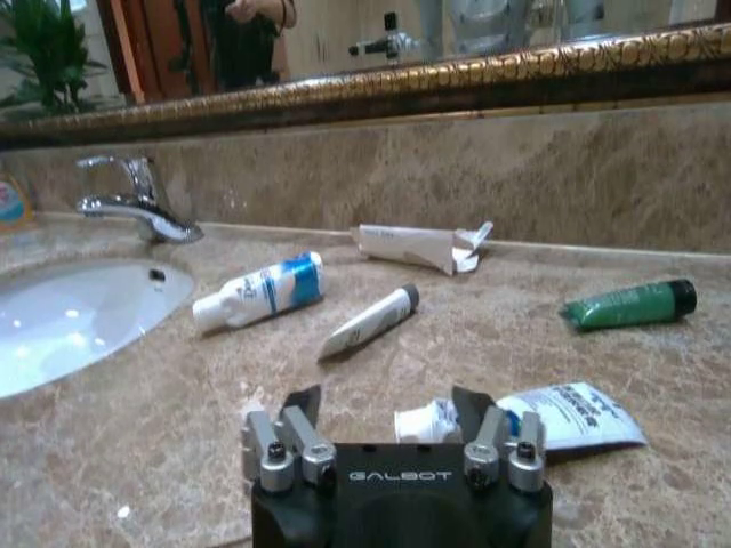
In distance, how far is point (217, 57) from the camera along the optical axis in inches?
56.58

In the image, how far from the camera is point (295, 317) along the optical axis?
40.6cm

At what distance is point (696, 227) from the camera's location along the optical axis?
16.05 inches

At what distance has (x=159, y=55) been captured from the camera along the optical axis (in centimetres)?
209.8

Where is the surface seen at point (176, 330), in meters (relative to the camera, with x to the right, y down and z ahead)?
(-0.211, 0.041, 0.410)

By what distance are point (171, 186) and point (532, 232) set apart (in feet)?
2.185

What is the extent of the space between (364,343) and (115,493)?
20.7 cm

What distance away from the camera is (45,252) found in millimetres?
719

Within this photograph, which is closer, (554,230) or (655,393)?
(655,393)

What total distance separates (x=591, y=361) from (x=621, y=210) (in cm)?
20.9

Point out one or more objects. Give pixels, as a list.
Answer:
- flat white tube [546, 416]

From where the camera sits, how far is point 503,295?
0.397 m

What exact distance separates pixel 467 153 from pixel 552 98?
0.351 ft

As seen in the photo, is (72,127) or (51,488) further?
(72,127)

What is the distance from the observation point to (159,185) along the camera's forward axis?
65.3cm

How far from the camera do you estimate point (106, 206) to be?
590 mm

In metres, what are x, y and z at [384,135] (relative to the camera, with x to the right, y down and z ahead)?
(0.024, -0.155, 0.529)

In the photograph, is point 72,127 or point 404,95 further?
point 72,127
